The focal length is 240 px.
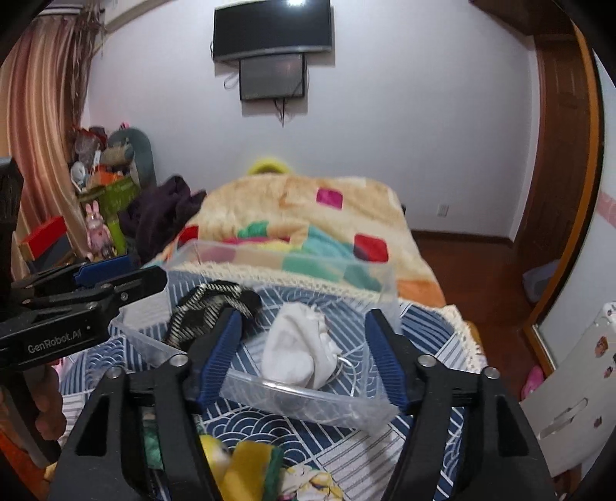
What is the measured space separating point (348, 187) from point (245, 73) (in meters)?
1.021

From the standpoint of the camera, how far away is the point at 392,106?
119.0 cm

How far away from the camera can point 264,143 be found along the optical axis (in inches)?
54.87

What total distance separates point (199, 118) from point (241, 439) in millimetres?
1694

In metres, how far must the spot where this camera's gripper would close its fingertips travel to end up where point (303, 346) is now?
0.076

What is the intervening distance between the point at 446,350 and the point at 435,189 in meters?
1.590

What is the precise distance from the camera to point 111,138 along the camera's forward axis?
123.7cm

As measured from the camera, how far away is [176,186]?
78.7 cm

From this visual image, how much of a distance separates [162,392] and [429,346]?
25.5 cm

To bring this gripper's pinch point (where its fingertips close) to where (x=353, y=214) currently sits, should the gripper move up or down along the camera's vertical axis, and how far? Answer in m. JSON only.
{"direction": "up", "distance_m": 0.160}

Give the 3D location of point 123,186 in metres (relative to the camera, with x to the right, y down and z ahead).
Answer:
(-1.218, -0.477, 1.246)

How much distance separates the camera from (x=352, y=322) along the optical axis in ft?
0.902

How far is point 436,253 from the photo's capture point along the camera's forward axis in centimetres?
150.7

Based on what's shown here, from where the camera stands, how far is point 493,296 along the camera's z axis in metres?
1.110

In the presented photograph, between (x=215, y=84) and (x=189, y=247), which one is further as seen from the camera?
(x=215, y=84)

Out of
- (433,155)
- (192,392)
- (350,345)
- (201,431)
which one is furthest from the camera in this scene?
(433,155)

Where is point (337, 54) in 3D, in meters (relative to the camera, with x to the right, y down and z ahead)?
(0.219, -1.205, 1.039)

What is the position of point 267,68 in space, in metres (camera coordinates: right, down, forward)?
(-0.198, -1.089, 1.059)

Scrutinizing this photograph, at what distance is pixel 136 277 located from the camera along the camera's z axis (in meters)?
0.121

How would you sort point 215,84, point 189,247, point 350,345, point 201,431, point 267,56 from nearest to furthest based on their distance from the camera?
point 201,431 → point 350,345 → point 189,247 → point 267,56 → point 215,84

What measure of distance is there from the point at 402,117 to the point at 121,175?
6.327 ft

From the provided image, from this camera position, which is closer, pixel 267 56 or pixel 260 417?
pixel 260 417

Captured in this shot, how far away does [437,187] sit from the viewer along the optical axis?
4.756ft

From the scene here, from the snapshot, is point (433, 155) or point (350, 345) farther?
point (433, 155)

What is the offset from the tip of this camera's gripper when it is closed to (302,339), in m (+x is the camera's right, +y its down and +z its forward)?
(-0.001, 0.036, 0.068)

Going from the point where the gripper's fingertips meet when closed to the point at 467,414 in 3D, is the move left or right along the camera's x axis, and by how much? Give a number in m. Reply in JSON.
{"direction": "right", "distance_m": 0.060}

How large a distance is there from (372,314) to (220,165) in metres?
1.635
